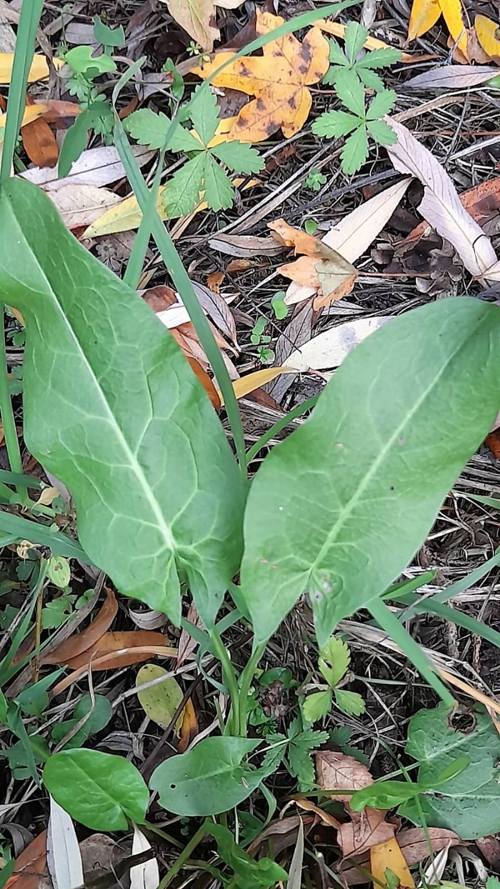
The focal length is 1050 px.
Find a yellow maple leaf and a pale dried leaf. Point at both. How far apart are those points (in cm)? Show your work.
Yellow maple leaf: pixel (272, 81), depth ≈ 47.8 cm
Pale dried leaf: pixel (88, 168), depth ≈ 48.3 cm
Offset in the image plane ≈ 9.3 cm
Depth offset = 48.3 - 47.8 = 0.5 cm
Straight-line distance = √(offset in the image plane² + depth offset²) = √(9.3² + 0.5²) = 9.3 cm
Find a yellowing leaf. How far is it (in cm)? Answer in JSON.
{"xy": [134, 214], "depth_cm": 47.7}
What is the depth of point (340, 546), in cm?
36.3
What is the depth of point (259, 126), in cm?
47.8
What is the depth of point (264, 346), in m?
0.480
